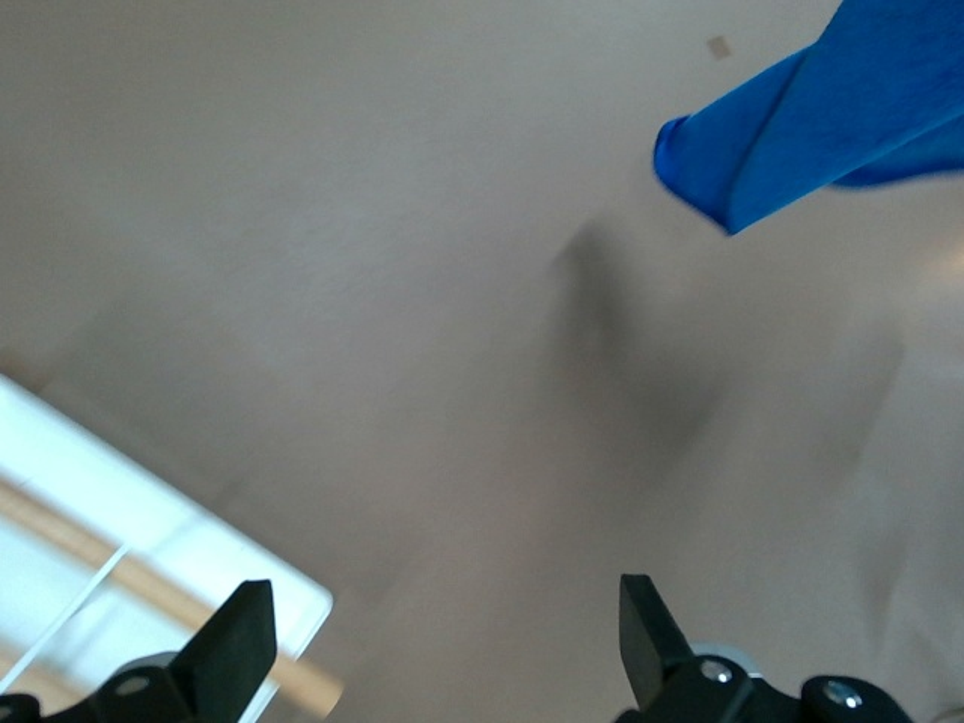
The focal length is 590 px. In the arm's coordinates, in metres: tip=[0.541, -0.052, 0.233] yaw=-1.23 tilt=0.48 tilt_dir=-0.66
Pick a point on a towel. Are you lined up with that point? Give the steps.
Towel: pixel (862, 109)
Spot straight below the gripper: (324, 520)
Error right in the picture ~ 0.237 m
Error up in the picture ~ 0.216 m
Picture right, in the arm's axes = (cos(yaw), sin(yaw)) = (cos(-1.23), sin(-1.23)) = (0.334, -0.942)
Picture up, in the arm's axes = (-sin(yaw), cos(yaw)) = (0.942, 0.334)
Move = error right * picture right + error up * picture up = 0.237 * (0.334, -0.942) + 0.216 * (0.942, 0.334) = (0.283, -0.151) m
Target = tip + move = (0.541, -0.052) + (0.283, -0.151) = (0.824, -0.203) m
Length of the move = sqrt(0.283**2 + (-0.151)**2) = 0.321 m
Lined up (within 0.02 m)? 0.321 >= 0.02, so no
